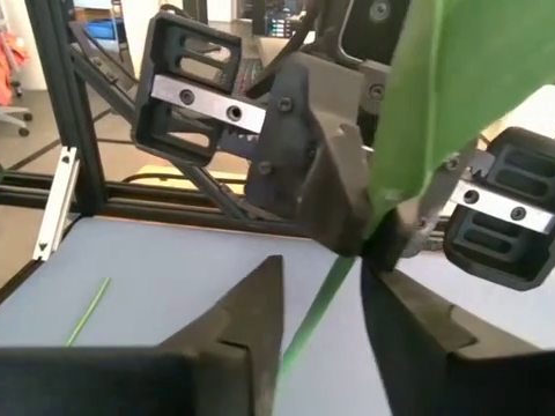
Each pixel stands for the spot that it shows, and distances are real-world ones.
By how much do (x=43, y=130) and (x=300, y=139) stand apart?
11.376ft

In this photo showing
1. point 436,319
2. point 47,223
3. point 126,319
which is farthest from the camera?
point 47,223

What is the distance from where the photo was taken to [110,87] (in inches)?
18.60

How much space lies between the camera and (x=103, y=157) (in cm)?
61.1

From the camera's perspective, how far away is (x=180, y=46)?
15.1 cm

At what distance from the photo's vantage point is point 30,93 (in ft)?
12.439

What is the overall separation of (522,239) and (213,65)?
0.486 feet

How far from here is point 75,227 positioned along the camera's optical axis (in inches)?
21.24

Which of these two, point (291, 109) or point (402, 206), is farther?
point (291, 109)

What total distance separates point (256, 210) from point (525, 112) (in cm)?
290.3

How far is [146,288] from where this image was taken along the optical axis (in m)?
0.440

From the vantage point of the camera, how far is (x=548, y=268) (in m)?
0.149

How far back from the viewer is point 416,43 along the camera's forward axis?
6.2 centimetres

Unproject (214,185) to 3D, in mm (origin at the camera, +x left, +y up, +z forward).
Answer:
(87, 31, 521)

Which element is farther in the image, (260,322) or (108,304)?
(108,304)

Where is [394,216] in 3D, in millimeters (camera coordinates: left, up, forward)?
(-24, -2, 75)

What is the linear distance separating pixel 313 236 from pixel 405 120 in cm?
4.2
